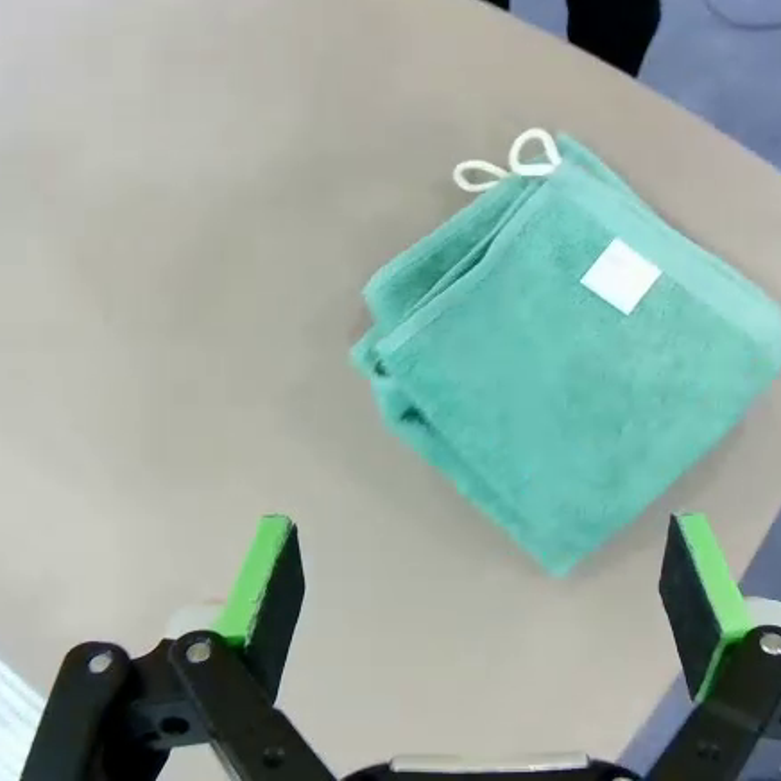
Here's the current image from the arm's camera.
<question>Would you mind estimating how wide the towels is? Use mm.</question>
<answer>188</answer>
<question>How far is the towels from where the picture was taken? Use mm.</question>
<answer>342</answer>
